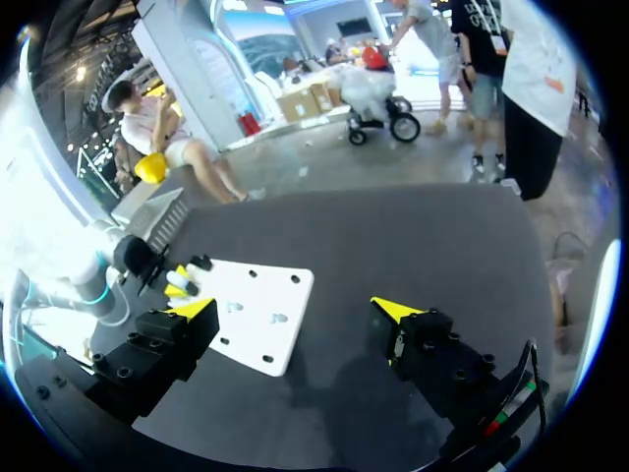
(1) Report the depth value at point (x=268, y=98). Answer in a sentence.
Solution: Measured from the camera, point (x=268, y=98) is 286.0 centimetres away.
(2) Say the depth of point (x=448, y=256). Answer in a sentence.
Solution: From where the picture was taken, point (x=448, y=256) is about 22.8 centimetres away.
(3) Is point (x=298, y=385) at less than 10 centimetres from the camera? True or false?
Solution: false
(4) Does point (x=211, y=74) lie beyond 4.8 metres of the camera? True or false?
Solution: false
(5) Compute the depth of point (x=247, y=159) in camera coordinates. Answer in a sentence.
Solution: From the viewpoint of this photo, point (x=247, y=159) is 273.0 centimetres away.
